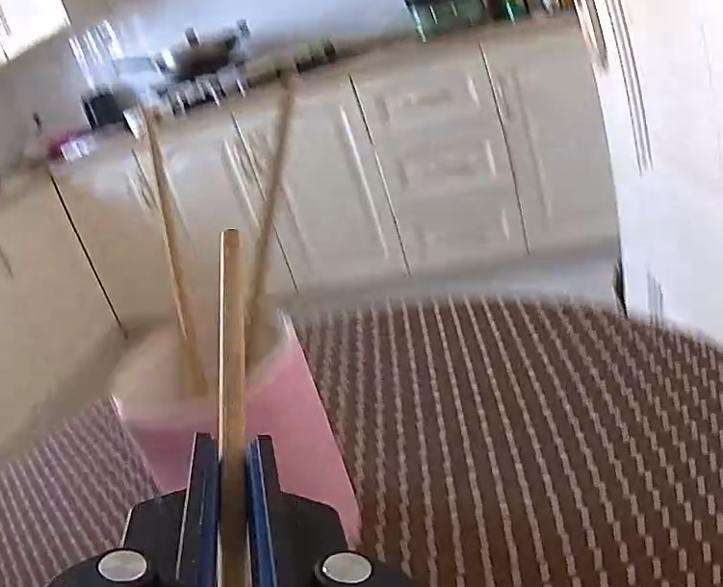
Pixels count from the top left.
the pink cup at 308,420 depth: 9 in
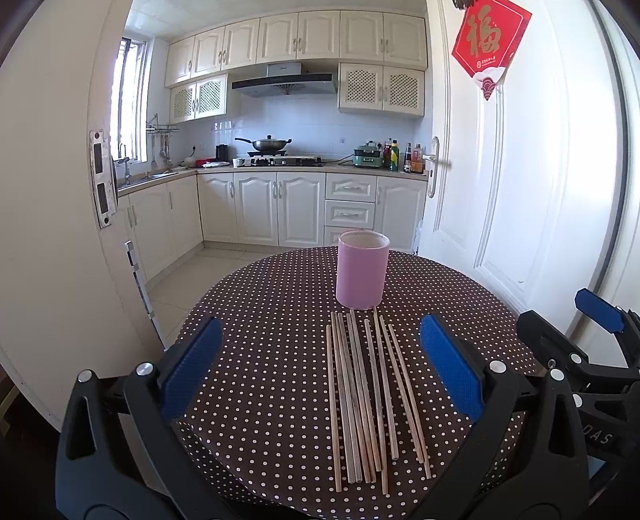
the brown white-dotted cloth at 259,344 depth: 12 in
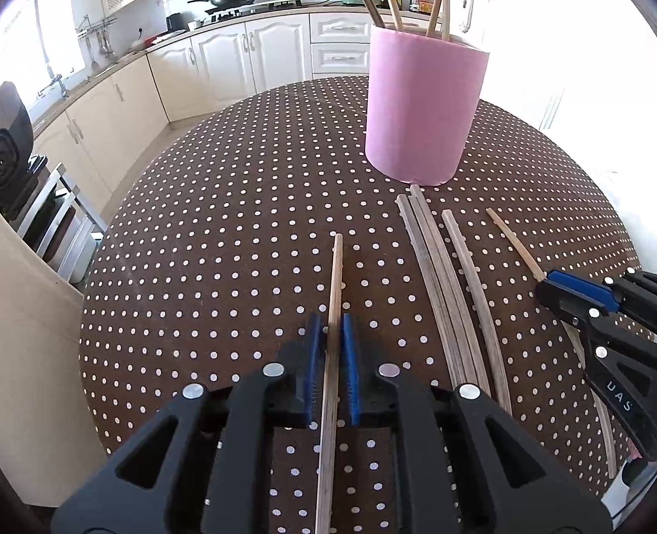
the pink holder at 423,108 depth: 5 in
